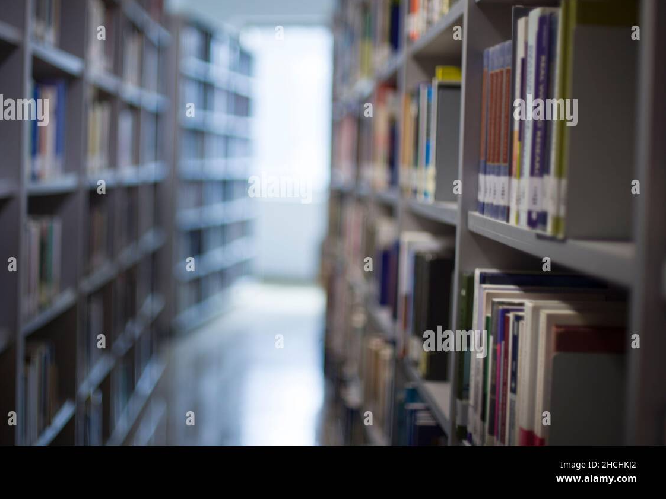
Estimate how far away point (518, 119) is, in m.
1.028
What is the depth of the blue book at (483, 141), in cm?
122.4
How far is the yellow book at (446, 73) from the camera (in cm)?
163.5
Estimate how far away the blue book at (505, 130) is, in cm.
110.1
